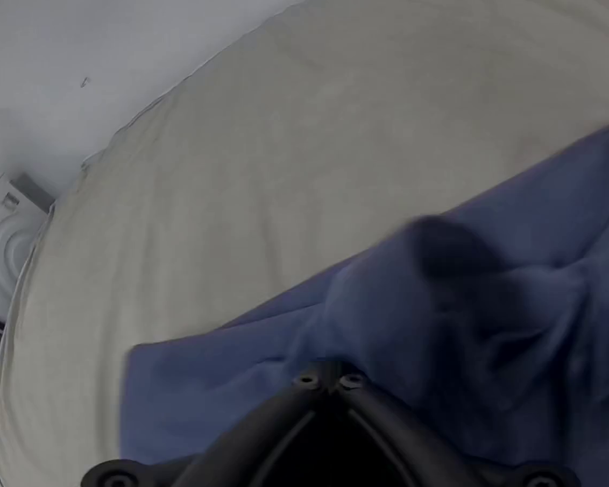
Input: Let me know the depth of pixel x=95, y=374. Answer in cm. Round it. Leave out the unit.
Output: 24
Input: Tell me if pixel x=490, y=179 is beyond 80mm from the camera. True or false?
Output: True.
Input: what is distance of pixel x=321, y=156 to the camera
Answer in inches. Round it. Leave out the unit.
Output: 9
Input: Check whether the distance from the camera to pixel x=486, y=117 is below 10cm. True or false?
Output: False.
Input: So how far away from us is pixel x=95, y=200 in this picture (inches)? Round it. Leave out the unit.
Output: 21
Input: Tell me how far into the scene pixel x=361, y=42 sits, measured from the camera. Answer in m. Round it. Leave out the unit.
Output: 0.30
